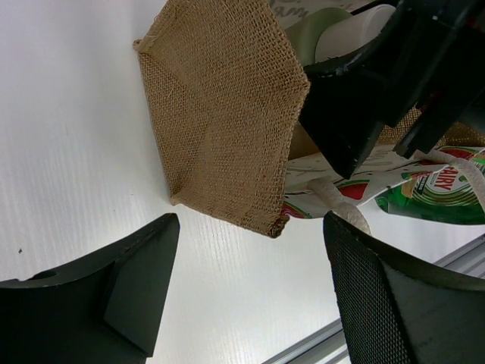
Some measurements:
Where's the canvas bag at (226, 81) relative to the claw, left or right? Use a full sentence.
Relative to the gripper, the canvas bag at (226, 81) is on the left.
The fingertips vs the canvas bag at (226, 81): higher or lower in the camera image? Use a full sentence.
In the camera image, the fingertips appear lower than the canvas bag at (226, 81).
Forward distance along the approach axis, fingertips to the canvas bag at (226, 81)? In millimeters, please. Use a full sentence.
The forward distance from the fingertips along the tool axis to the canvas bag at (226, 81) is 65 mm.
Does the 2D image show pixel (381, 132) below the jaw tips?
No.
